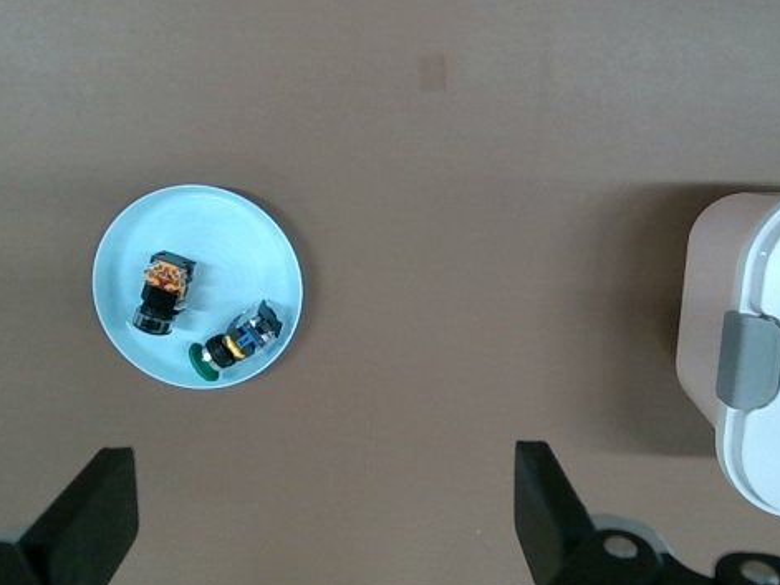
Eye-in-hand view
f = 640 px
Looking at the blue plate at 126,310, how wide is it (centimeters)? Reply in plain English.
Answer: Something like 18.5 cm.
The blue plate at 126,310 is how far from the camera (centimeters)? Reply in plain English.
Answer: It's about 58.1 cm away.
